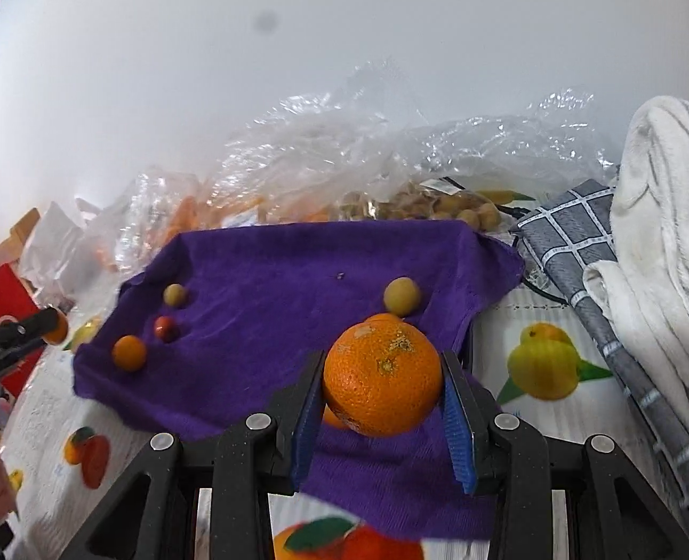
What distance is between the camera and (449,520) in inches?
4.61

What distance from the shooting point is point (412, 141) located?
25.8cm

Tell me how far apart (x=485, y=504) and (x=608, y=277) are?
150mm

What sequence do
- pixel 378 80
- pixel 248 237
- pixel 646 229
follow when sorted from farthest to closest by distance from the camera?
pixel 248 237 > pixel 378 80 > pixel 646 229

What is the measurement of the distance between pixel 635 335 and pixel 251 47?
1.532 ft

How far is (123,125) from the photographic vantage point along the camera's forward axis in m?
0.427

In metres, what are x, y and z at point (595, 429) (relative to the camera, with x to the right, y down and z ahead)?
(0.143, 0.089, 0.134)

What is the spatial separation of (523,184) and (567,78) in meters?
0.146

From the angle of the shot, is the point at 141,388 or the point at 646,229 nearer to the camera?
the point at 646,229

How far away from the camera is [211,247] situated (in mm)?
346

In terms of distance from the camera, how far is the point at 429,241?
0.867 feet

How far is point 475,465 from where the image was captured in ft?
0.207

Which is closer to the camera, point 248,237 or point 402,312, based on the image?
point 402,312

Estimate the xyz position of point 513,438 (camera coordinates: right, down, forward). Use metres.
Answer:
(0.040, 0.039, 0.065)

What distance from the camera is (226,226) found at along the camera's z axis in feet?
1.170

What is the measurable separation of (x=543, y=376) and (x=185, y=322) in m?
0.301

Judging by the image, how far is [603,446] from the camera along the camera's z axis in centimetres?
5.4

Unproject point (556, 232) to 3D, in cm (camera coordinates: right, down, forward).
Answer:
(16.4, -3.7, 21.5)

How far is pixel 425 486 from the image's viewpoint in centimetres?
11.9

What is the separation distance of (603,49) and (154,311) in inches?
22.86

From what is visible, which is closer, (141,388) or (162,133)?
(141,388)

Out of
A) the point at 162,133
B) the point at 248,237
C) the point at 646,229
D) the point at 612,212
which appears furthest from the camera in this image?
the point at 162,133

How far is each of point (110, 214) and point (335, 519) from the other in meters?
0.476
